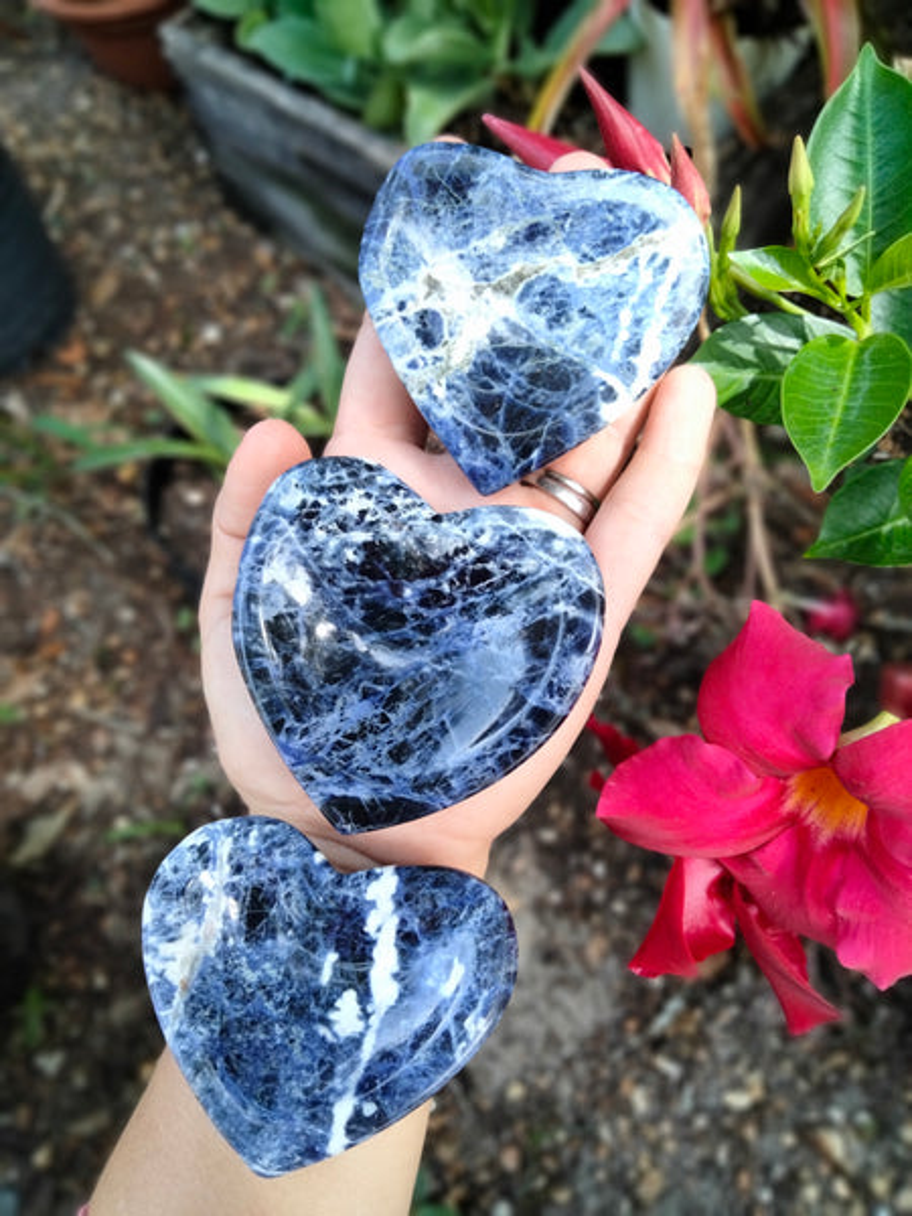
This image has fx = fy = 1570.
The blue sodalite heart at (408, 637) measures 83 mm across.
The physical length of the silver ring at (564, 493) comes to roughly 18 mm.
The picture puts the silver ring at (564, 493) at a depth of 389 mm.
